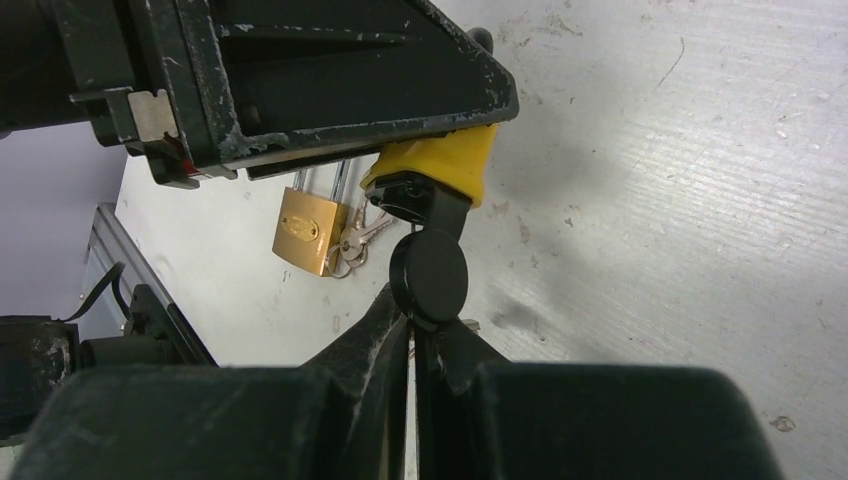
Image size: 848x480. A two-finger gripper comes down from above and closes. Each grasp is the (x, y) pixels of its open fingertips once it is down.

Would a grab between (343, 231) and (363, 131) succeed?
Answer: No

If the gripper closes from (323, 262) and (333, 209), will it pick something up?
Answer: No

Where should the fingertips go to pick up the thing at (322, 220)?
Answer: [[316, 288], [339, 182]]

